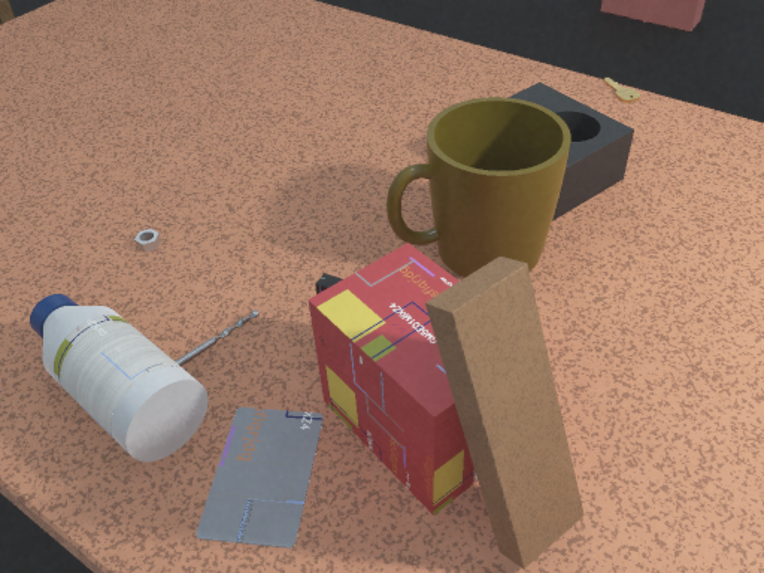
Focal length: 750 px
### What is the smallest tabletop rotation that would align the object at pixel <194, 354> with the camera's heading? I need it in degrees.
Approximately 49°.

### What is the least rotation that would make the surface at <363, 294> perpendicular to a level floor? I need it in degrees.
Approximately 90°.

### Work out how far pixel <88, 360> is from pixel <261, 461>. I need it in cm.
Approximately 11.3 centimetres.

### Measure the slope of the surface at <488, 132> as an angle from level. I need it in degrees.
Approximately 87°.

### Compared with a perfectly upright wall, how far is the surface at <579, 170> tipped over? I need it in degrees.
Approximately 1°.

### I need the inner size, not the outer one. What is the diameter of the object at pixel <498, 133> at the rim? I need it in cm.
Approximately 8.3 centimetres.

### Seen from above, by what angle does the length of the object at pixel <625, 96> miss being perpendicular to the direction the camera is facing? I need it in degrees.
Approximately 69°.

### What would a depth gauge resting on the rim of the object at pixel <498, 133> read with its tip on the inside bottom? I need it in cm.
Approximately 9.4 centimetres.

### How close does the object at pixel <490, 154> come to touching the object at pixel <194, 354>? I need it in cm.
Approximately 10.7 centimetres.

